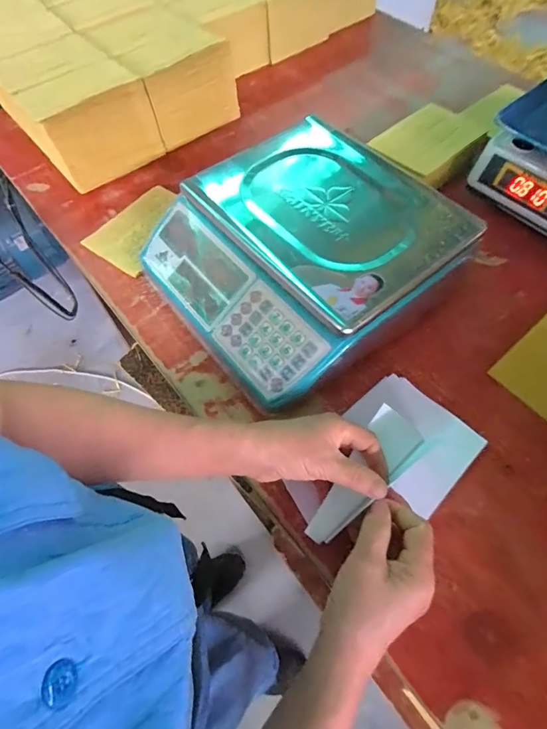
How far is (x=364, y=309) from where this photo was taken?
394 millimetres

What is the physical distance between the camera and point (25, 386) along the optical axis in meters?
0.322

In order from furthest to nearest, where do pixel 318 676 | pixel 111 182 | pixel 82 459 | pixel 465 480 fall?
pixel 111 182
pixel 465 480
pixel 82 459
pixel 318 676

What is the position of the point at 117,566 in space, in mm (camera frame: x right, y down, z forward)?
(-79, 102, 199)

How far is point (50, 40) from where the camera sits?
2.141 ft

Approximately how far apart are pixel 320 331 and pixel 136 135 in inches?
18.81

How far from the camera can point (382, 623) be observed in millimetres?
285

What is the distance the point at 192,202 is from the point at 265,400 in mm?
260

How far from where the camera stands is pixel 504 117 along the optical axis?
53.2cm

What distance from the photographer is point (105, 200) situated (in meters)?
0.633

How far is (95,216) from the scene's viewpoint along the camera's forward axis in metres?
0.612

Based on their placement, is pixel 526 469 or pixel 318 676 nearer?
pixel 318 676

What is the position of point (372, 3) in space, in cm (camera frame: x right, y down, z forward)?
(22.2, -81.1, 88.7)

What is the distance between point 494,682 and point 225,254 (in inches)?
19.01

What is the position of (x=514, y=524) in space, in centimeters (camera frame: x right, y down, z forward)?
(23.4, 15.5, 38.3)

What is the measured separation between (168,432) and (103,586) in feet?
0.504

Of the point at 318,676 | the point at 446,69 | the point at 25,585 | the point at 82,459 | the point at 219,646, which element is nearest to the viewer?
the point at 25,585

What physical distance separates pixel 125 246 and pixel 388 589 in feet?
1.737

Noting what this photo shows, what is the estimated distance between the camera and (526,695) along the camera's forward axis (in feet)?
1.064

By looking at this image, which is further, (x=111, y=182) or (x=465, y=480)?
(x=111, y=182)

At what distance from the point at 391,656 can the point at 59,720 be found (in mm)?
276

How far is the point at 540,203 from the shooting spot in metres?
0.541
